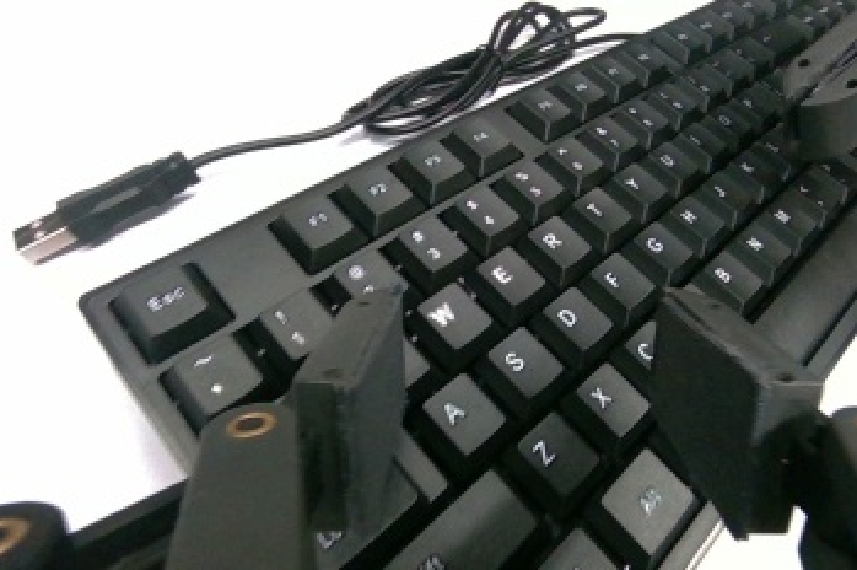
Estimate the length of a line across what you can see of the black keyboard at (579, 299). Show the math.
Physical size ≈ 13.9 cm
Edges: (488, 104), (698, 551)
Size in the image = √((698 − 488)² + (551 − 104)²) = 494 px
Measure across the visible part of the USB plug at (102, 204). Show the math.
Physical size ≈ 1.2 cm
Edges: (94, 187), (115, 228)
Size in the image = √((115 − 94)² + (228 − 187)²) = 46 px
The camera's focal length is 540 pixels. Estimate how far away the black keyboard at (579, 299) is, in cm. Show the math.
Distance from the camera = focal length × physical size / size in the image = 540 × 13.9 / 494 = 15.2 cm
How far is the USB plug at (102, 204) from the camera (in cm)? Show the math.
Distance from the camera = focal length × physical size / size in the image = 540 × 1.2 / 46 = 14.1 cm
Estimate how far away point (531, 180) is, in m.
0.15
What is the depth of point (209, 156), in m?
0.15
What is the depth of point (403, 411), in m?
0.11
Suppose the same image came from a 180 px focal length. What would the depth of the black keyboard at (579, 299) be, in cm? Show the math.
Distance from the camera = focal length × physical size / size in the image = 180 × 13.9 / 494 = 5.1 cm
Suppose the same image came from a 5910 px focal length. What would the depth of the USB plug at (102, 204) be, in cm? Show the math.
Distance from the camera = focal length × physical size / size in the image = 5910 × 1.2 / 46 = 154.2 cm
